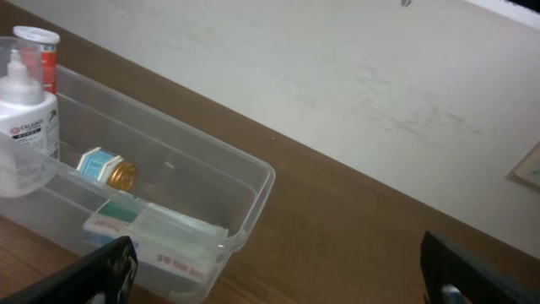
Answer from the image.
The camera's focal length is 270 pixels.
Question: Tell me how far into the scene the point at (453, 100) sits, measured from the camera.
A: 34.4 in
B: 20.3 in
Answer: B

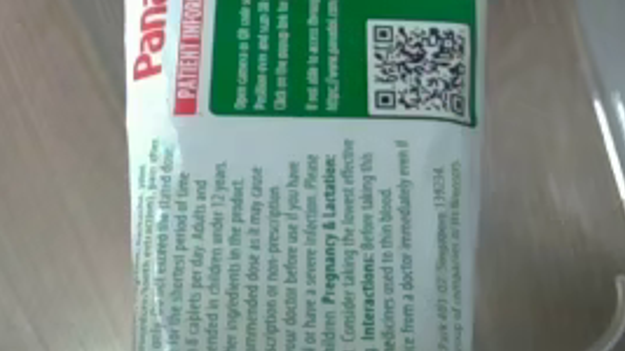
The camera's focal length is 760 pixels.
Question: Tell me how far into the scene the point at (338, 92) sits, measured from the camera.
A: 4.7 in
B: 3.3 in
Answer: B

